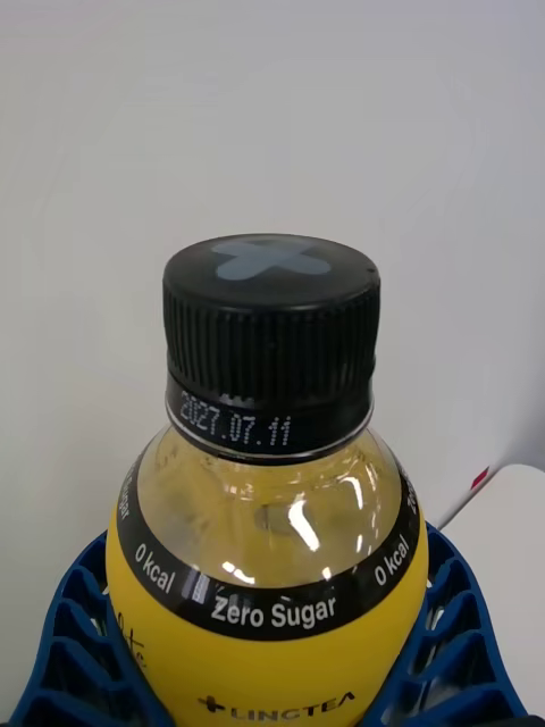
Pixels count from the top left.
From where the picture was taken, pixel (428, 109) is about 255 millimetres away.
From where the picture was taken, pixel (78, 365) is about 194 millimetres away.
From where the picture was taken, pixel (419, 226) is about 290 millimetres away.
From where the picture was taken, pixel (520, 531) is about 545 millimetres away.
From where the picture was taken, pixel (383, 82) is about 228 millimetres away.
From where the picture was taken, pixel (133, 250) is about 187 millimetres away.
